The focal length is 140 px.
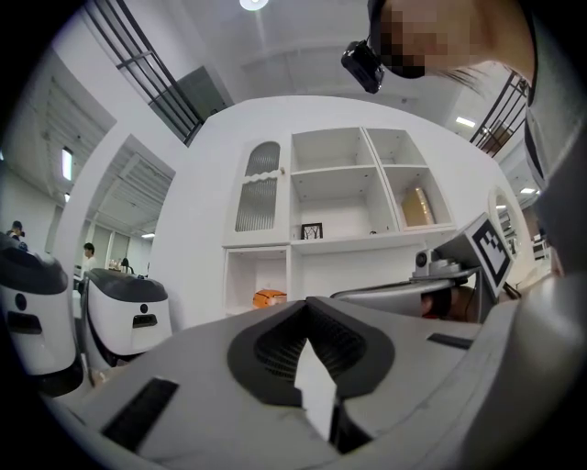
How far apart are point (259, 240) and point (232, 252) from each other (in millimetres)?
147

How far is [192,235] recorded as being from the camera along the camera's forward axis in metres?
0.906

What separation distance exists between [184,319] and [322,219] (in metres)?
1.151

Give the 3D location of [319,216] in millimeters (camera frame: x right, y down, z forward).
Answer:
(117, -94, 745)

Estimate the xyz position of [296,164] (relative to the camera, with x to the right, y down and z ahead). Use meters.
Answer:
(-0.008, -0.383, 0.726)

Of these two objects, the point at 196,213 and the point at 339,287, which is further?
the point at 196,213

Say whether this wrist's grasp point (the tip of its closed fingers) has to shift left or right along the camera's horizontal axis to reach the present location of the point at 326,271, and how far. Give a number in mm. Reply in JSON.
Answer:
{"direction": "right", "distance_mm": 133}

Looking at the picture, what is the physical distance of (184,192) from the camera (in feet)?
3.628

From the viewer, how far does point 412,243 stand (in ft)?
1.840

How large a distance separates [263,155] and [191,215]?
81.2 centimetres

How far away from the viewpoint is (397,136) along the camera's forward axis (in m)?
0.602

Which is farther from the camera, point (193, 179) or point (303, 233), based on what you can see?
point (193, 179)

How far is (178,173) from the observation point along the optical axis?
1281 mm

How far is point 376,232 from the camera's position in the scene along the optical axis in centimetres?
60.9

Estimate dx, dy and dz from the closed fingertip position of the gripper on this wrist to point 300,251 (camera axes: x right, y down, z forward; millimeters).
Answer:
(2, 31, 514)

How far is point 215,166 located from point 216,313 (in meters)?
1.181

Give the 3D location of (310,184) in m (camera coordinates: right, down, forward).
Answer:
(0.059, -0.234, 0.646)

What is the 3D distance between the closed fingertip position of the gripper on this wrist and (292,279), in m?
0.385

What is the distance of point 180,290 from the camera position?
0.795m

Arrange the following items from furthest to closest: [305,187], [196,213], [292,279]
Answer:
[196,213] > [305,187] > [292,279]

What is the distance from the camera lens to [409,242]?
53.8 centimetres

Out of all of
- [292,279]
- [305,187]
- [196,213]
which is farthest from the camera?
[196,213]

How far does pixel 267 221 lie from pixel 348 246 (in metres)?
0.336

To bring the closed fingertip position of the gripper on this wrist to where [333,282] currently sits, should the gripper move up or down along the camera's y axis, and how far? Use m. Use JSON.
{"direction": "down", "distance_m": 0.183}

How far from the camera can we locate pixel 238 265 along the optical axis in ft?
1.950

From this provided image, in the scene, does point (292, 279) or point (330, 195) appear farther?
point (330, 195)

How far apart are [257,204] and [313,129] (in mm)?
513
